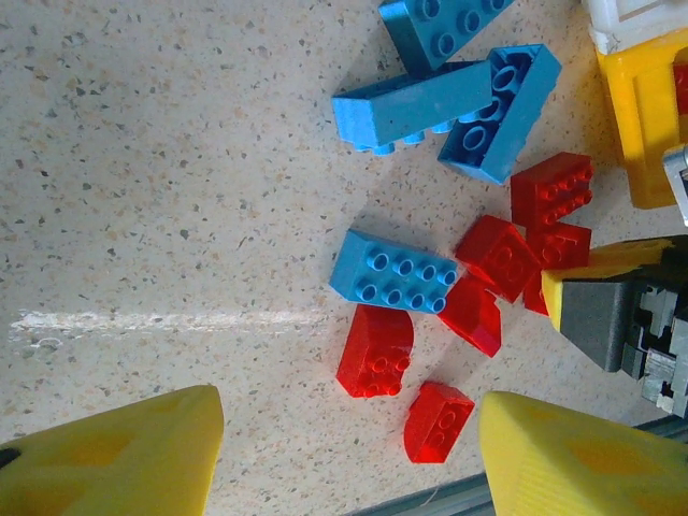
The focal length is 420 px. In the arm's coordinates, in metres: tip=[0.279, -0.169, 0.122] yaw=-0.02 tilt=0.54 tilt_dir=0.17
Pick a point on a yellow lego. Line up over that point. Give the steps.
Yellow lego: pixel (639, 72)
Spot straight below the gripper: (221, 254)
Gap right in the image ~ 0.217 m
Gap up in the image ~ 0.076 m
Image right, in the arm's axes = (cos(yaw), sin(yaw)) = (cos(-0.02), sin(-0.02)) = (1.000, -0.020)
Image up, in the arm's axes = (-sin(yaw), cos(yaw)) = (0.020, 1.000)
Move = gap right * image right + gap up * image up = 0.217 * (1.000, -0.020) + 0.076 * (0.020, 1.000) = (0.219, 0.072) m
Goal = tip + move = (0.279, -0.169) + (0.219, 0.072) = (0.498, -0.097) m
Length of the move = sqrt(0.219**2 + 0.072**2) = 0.231 m
Already lined up (within 0.02 m)? 0.231 >= 0.02, so no
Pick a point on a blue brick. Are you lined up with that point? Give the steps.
Blue brick: pixel (378, 271)
Spot straight below the gripper: (221, 254)
Gap right in the image ~ 0.069 m
Gap up in the image ~ -0.015 m
Image right, in the arm's axes = (cos(yaw), sin(yaw)) = (cos(-0.02), sin(-0.02)) = (1.000, -0.020)
Image up, in the arm's axes = (-sin(yaw), cos(yaw)) = (0.020, 1.000)
Move = gap right * image right + gap up * image up = 0.069 * (1.000, -0.020) + (-0.015) * (0.020, 1.000) = (0.069, -0.016) m
Goal = tip + move = (0.279, -0.169) + (0.069, -0.016) = (0.348, -0.185) m
Length of the move = sqrt(0.069**2 + (-0.016)**2) = 0.071 m
Lined up (within 0.02 m)? 0.071 >= 0.02, so no
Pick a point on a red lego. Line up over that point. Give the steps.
Red lego: pixel (441, 411)
Spot straight below the gripper: (221, 254)
Gap right in the image ~ 0.119 m
Gap up in the image ~ -0.123 m
Image right, in the arm's axes = (cos(yaw), sin(yaw)) = (cos(-0.02), sin(-0.02)) = (1.000, -0.020)
Image up, in the arm's axes = (-sin(yaw), cos(yaw)) = (0.020, 1.000)
Move = gap right * image right + gap up * image up = 0.119 * (1.000, -0.020) + (-0.123) * (0.020, 1.000) = (0.117, -0.125) m
Goal = tip + move = (0.279, -0.169) + (0.117, -0.125) = (0.396, -0.294) m
Length of the move = sqrt(0.117**2 + (-0.125)**2) = 0.171 m
Already lined up (within 0.02 m)? 0.171 >= 0.02, so no
